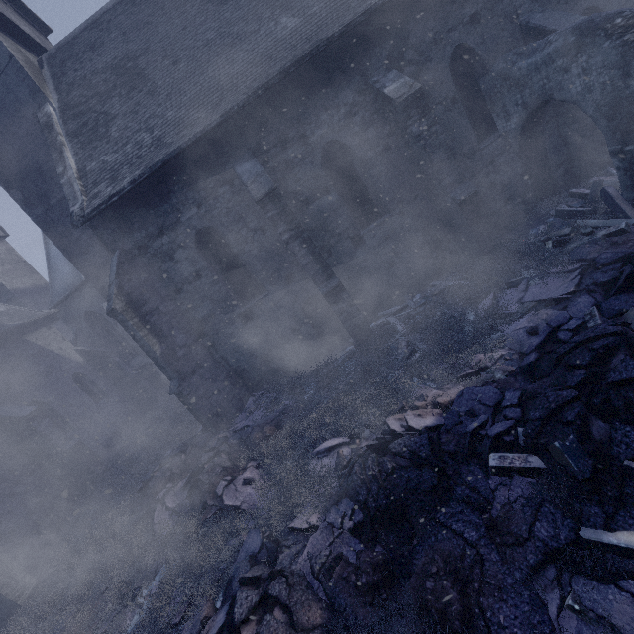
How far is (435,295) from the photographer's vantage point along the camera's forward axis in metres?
9.22

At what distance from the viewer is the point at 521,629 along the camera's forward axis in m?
2.70

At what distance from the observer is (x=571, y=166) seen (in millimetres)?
9812

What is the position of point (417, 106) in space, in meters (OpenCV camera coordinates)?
(2.51, -5.26, 7.92)

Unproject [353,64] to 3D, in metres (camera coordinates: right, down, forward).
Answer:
(0.96, -6.70, 8.42)

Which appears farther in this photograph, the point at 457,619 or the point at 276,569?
the point at 276,569

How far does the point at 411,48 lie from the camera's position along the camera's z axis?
27.8ft

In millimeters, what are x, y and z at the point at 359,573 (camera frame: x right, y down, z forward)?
(509, 3097, 3834)

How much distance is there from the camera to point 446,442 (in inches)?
168

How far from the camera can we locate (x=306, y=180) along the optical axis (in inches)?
356

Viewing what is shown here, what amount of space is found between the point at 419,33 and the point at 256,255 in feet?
24.1

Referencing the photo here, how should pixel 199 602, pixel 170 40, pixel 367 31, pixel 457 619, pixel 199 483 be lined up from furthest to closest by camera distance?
pixel 170 40 > pixel 367 31 > pixel 199 483 > pixel 199 602 > pixel 457 619

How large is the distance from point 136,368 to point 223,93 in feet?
51.3

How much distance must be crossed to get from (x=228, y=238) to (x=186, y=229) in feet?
3.82

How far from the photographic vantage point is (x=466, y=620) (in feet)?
9.70

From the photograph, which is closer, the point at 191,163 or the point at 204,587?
the point at 204,587

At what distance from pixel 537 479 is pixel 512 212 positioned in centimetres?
904

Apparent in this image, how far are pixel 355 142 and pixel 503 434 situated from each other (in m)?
8.16

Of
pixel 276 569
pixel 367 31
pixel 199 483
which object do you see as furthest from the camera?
pixel 367 31

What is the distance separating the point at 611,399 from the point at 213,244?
366 inches

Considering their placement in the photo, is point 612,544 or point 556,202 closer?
point 612,544

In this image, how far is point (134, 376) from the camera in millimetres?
18188

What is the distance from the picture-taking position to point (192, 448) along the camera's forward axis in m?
9.12
